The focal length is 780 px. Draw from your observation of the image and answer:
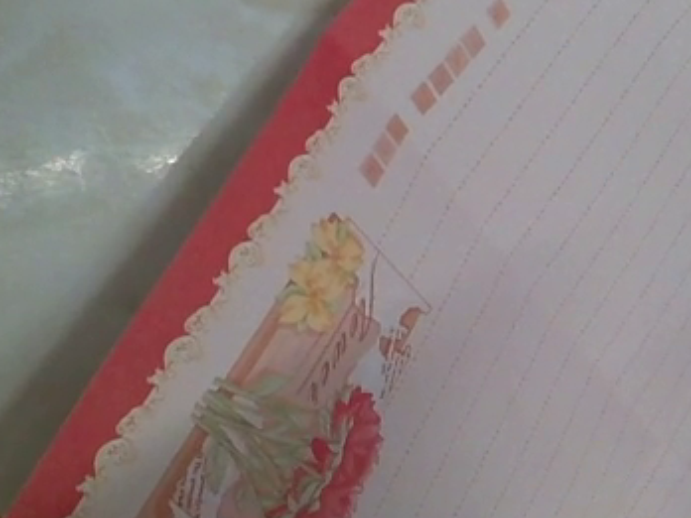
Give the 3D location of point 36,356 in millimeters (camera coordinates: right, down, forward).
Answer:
(-40, 13, 100)

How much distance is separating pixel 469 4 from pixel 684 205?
0.072 meters

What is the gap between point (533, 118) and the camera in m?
0.144

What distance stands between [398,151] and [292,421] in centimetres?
4.6

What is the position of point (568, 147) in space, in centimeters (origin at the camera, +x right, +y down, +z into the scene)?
(4.2, -2.1, 15.0)

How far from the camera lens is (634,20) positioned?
0.156 metres

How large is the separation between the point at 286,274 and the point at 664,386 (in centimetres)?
10.2

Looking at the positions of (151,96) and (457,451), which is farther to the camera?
(457,451)

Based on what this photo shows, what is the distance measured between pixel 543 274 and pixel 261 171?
65mm

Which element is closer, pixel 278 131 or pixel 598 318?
pixel 278 131

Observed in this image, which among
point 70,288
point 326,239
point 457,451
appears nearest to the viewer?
point 70,288

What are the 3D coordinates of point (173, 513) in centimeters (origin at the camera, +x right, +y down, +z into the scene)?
(-2.5, 3.7, 11.1)

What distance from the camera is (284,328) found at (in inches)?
4.68

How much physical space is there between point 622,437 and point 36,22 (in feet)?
0.461

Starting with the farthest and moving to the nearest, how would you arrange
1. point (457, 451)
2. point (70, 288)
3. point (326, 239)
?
point (457, 451) → point (326, 239) → point (70, 288)

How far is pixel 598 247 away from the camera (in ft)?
0.519

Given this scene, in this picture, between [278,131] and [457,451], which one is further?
[457,451]

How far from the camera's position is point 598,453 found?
6.55 inches

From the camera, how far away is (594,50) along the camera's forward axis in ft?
0.494

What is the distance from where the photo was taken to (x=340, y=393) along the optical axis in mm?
127

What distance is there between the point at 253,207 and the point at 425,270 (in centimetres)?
3.6

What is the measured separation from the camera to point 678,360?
0.178m

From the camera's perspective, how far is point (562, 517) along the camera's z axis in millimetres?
163
